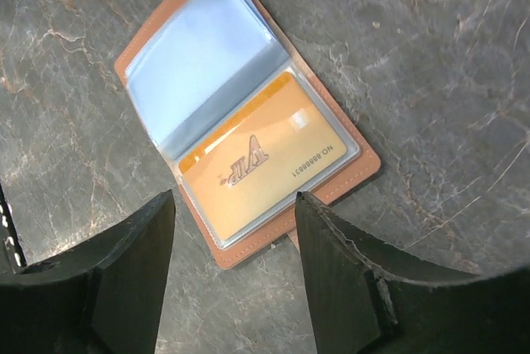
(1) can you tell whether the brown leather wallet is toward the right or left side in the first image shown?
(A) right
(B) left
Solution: (A) right
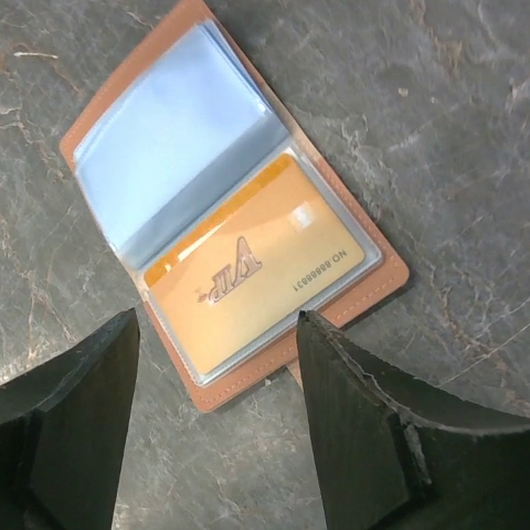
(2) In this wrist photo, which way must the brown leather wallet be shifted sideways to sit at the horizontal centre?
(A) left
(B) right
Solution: (A) left
